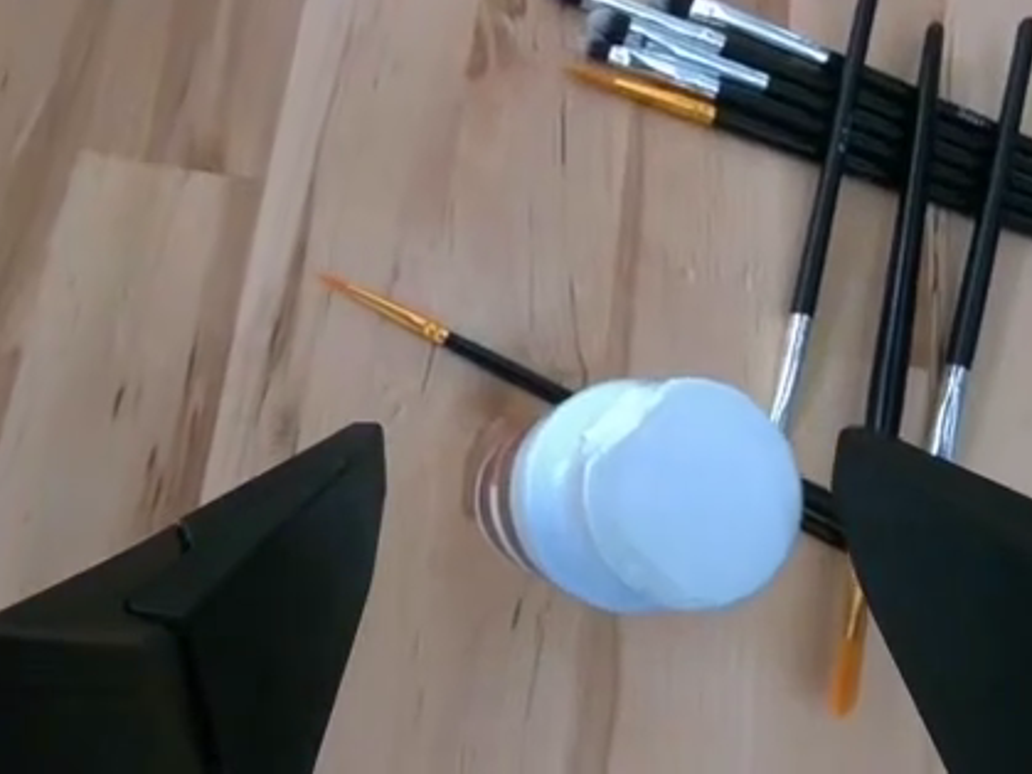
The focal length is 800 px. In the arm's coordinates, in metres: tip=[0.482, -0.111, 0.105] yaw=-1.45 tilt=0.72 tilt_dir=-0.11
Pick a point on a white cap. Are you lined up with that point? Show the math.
White cap: pixel (661, 491)
Going straight down, the gripper lands at: (610, 476)
Offset right in the image ≈ 0.000 m
Offset up in the image ≈ -0.005 m
Image right, in the arm's axes = (cos(yaw), sin(yaw)) = (cos(-1.45), sin(-1.45)) = (0.121, -0.993)
Image up, in the arm's axes = (-sin(yaw), cos(yaw)) = (0.993, 0.121)
Move = offset right × image right + offset up × image up = 0.000 × (0.121, -0.993) + (-0.005) × (0.993, 0.121) = (-0.005, -0.001) m
Target = tip + move = (0.482, -0.111) + (-0.005, -0.001) = (0.477, -0.112) m
Distance to move = √((-0.005)² + (-0.001)²) = 0.005 m
Lined up (within 0.02 m)? 0.005 < 0.02, so yes
